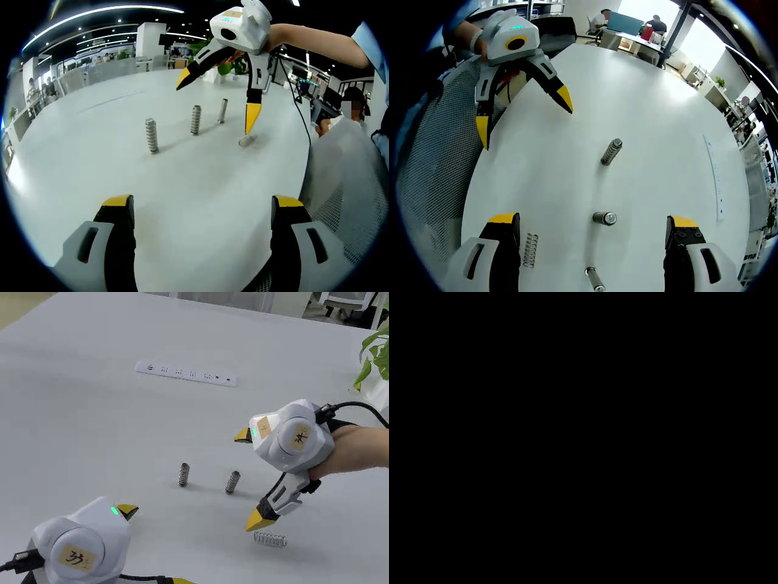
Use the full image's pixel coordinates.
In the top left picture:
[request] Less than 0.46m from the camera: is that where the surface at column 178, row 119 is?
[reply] yes
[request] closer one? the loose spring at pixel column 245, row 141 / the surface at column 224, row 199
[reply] the surface at column 224, row 199
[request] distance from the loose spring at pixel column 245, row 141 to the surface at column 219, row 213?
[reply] about 0.156m
